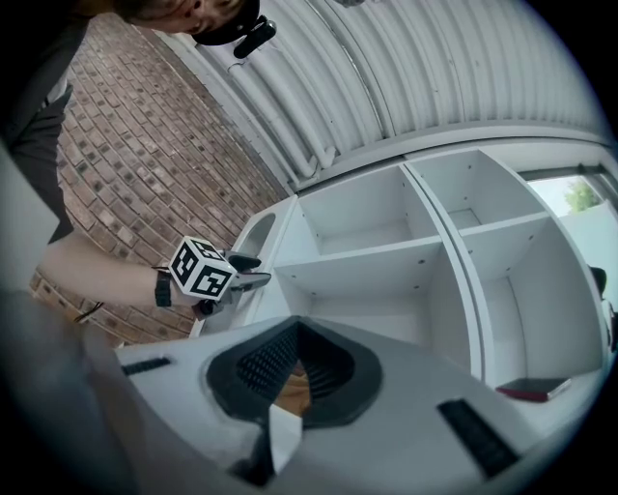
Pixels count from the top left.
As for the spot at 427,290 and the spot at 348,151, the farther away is the spot at 348,151.
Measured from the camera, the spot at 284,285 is 411 millimeters away.
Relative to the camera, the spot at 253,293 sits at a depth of 341 millimeters.
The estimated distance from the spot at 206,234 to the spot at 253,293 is 470 millimeters.
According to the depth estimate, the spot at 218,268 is 196 millimeters from the camera.
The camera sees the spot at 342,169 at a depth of 1167 millimeters.
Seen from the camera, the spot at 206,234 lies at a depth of 613 millimeters.
